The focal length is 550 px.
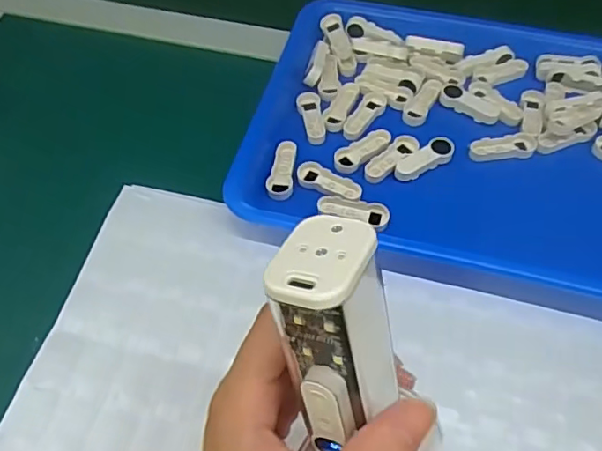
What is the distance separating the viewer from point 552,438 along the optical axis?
1.039ft

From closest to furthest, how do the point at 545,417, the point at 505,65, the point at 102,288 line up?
the point at 545,417 → the point at 102,288 → the point at 505,65

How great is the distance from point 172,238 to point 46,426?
13.8cm

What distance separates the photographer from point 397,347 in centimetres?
34.1

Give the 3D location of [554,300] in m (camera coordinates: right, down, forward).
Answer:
(0.170, 0.051, 0.370)

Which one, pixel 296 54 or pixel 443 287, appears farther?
pixel 296 54

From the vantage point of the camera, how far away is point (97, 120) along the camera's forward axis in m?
0.568

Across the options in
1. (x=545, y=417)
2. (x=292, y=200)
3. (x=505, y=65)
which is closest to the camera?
(x=545, y=417)

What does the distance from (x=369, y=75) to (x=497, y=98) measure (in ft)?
0.347

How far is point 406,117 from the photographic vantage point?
447 millimetres

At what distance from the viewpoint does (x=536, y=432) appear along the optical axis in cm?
31.8

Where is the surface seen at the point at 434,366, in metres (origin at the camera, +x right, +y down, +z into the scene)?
(0.082, 0.086, 0.337)

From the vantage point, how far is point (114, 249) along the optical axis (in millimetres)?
378

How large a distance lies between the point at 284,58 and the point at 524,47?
0.693 ft

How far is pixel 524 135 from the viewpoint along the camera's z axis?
0.427 m

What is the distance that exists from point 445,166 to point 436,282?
97 millimetres

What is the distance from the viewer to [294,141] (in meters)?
0.429

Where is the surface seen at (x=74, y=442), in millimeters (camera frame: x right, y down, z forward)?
(-132, 127, 322)

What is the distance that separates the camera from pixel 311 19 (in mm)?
487

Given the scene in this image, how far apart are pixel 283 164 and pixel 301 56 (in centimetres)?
11.1

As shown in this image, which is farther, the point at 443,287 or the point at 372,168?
the point at 372,168

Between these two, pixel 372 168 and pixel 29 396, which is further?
pixel 372 168

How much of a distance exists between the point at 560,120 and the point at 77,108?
44.3 cm
